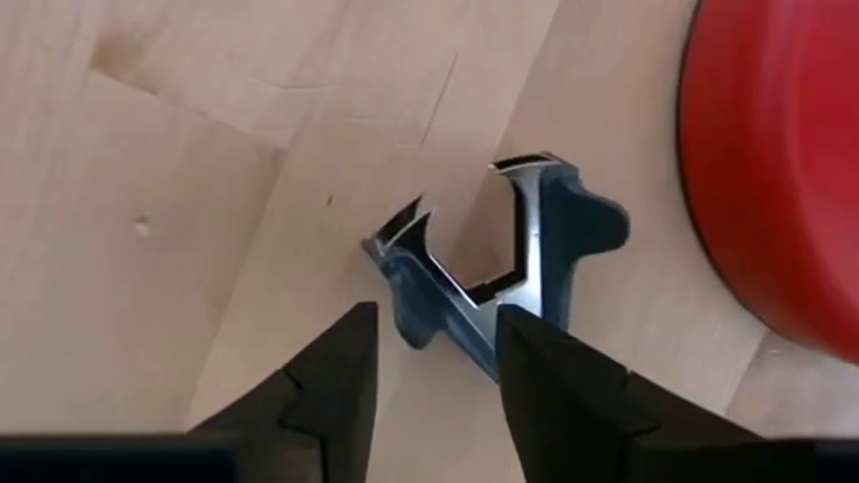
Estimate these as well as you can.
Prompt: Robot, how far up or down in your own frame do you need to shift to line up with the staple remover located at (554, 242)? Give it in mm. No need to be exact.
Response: up 11 millimeters

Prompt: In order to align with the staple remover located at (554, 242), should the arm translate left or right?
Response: right

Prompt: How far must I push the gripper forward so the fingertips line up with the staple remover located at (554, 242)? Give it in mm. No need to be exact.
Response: 18 millimeters

